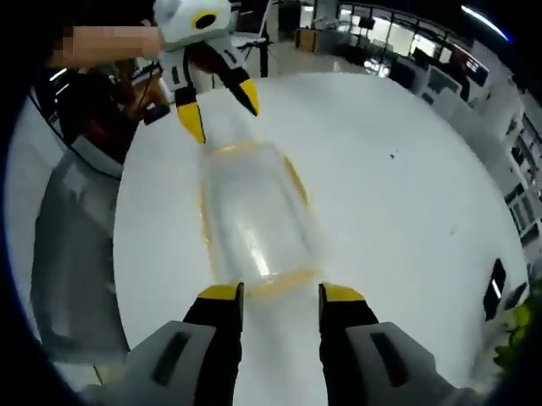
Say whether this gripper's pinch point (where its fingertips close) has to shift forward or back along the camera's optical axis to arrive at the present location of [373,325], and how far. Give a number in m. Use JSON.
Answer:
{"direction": "back", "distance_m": 0.068}

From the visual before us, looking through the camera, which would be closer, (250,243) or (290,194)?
(250,243)

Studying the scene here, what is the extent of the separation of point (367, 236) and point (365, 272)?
54 mm

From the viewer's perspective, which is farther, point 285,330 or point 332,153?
point 332,153

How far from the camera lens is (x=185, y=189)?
27.9 cm

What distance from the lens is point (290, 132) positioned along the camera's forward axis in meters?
0.348

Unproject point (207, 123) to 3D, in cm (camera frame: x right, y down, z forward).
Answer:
(-16.8, -19.7, 37.7)

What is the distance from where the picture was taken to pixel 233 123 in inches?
14.56

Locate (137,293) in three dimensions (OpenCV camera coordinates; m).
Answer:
(-0.212, 0.133, 0.185)

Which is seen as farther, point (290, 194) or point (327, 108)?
point (327, 108)

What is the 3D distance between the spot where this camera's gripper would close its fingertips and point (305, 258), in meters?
0.097

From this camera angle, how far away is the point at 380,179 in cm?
28.5

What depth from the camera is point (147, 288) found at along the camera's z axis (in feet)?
0.629

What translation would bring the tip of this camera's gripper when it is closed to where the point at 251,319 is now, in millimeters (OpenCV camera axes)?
(-42, 80, 54)

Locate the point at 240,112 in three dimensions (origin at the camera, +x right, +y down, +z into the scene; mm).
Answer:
(-92, -234, 398)

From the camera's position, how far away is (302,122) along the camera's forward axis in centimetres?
36.9

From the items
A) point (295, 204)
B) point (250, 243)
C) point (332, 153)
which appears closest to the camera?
point (250, 243)

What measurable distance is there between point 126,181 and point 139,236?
166 millimetres

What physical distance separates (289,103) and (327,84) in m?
0.230

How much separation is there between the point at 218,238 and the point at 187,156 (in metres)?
0.194

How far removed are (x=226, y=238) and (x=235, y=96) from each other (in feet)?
0.618

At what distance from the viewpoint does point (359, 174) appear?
0.291m

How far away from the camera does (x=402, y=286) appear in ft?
0.626

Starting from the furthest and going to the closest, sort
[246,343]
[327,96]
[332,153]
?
1. [327,96]
2. [332,153]
3. [246,343]

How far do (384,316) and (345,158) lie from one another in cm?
27.2

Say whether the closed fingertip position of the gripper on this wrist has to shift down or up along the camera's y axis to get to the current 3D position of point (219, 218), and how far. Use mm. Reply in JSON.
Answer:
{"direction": "up", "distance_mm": 37}

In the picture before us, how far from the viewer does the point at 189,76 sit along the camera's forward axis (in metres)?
0.145
